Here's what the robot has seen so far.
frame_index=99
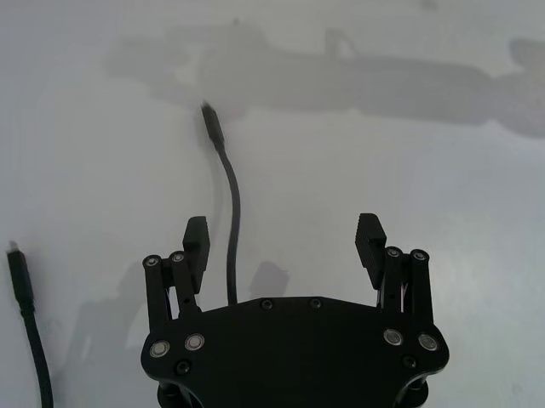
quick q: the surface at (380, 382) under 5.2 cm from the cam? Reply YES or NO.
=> NO
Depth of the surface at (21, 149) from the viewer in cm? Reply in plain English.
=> That's 21.2 cm.
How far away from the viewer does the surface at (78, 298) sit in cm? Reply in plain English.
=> 18.6 cm from the camera.
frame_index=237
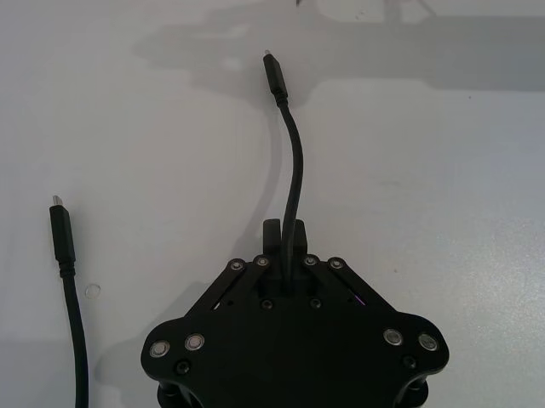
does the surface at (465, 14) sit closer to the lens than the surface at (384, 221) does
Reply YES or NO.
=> NO
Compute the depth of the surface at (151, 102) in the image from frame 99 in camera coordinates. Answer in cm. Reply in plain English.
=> It's 24.6 cm away.
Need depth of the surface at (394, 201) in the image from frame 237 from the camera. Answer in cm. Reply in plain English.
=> 18.5 cm from the camera.
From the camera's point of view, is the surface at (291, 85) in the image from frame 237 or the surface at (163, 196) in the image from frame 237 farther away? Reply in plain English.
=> The surface at (291, 85) in the image from frame 237 is more distant.
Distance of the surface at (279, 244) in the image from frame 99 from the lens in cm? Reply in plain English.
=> Depth: 21.7 cm.
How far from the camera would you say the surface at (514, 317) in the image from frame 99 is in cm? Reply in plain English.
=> 23.6 cm from the camera.
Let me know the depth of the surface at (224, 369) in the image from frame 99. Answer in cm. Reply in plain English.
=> 9.1 cm.
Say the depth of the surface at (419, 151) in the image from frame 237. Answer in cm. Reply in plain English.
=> It's roughly 20.2 cm from the lens.
